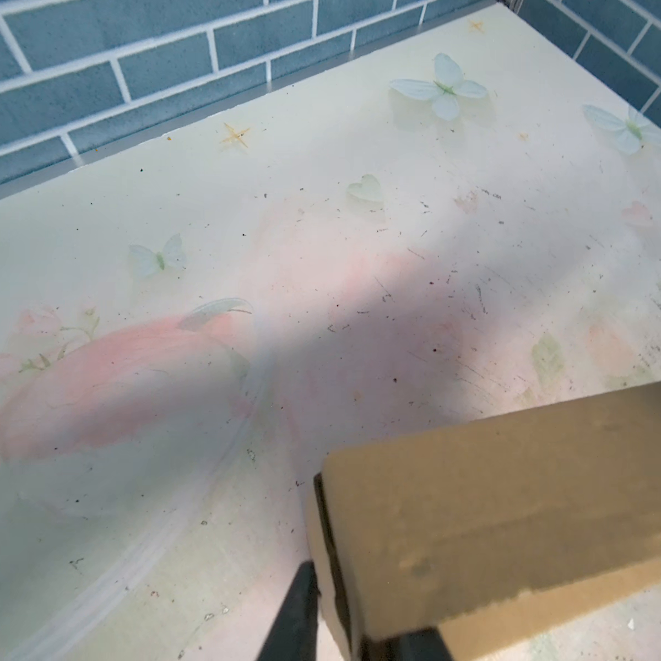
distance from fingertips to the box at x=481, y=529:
1.4 inches
